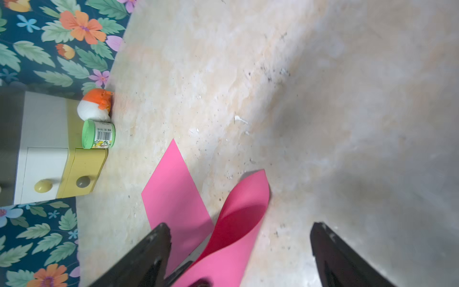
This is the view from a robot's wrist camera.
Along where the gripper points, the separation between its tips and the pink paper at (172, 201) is 12.0 cm.
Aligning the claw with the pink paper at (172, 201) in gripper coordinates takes 10.1 cm to the left and 10.4 cm down.
